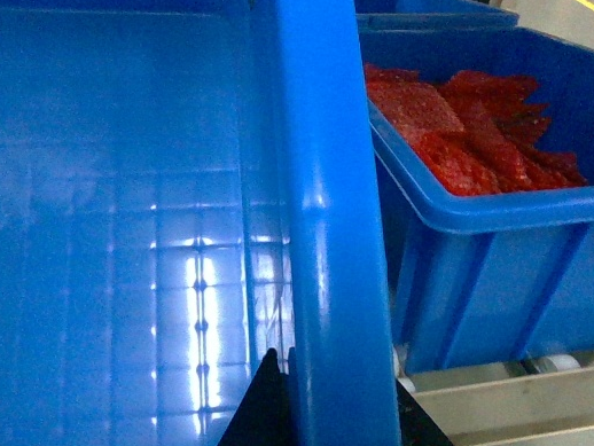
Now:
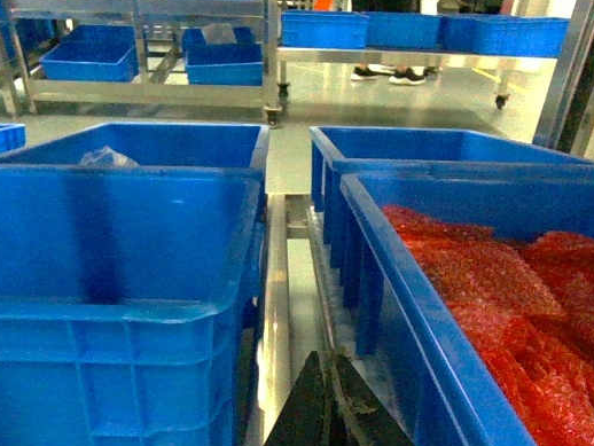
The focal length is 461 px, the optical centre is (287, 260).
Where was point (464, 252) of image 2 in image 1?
[396, 91]
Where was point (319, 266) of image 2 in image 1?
hidden
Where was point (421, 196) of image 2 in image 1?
[362, 46]
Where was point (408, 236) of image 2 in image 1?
hidden
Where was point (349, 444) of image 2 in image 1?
on the gripper
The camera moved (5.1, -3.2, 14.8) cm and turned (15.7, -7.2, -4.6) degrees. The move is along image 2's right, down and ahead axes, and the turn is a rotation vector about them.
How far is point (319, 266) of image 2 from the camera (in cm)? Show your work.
Same point in image 1: hidden, so can't triangulate
Depth: about 71.7 cm
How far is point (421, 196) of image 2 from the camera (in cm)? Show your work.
Same point in image 1: (362, 46)
Lens distortion: small
With the camera's turn undone = (362, 46) rotated by (-15.7, 7.2, 4.6) degrees = (426, 190)
Disparity in y = 190 - 196 = -6 px, too small to triangulate
Depth: about 55.4 cm
